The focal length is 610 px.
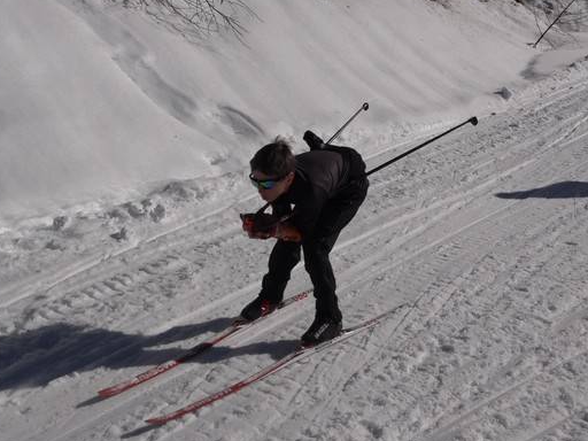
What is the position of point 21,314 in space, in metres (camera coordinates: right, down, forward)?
(-1.95, 0.67, 4.27)

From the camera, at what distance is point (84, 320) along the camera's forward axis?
422 centimetres

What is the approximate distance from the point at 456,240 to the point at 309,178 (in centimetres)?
254

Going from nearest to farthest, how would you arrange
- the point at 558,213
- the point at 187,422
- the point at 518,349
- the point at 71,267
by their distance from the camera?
1. the point at 187,422
2. the point at 518,349
3. the point at 71,267
4. the point at 558,213

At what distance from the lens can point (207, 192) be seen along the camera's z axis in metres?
6.60

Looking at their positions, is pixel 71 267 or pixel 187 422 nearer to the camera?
pixel 187 422

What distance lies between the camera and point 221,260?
525 centimetres

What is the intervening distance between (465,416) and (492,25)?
64.3 ft

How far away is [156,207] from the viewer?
19.7 feet

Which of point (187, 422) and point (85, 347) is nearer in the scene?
point (187, 422)

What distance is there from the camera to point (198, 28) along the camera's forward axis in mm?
10123

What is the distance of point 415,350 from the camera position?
3864mm

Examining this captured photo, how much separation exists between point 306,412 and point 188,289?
1.75 m

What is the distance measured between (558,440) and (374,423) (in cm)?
87

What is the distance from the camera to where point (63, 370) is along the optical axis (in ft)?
12.0

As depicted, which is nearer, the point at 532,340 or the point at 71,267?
the point at 532,340

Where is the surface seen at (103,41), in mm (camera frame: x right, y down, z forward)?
(-2668, -2506, 8500)

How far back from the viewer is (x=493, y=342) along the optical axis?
392 cm

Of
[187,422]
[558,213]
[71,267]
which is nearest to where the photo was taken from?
[187,422]

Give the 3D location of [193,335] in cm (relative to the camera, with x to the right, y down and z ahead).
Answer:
(-68, 78, 412)

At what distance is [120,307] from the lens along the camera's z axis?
14.5 ft

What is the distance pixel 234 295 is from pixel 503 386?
80.7 inches

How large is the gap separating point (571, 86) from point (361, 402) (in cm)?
1216
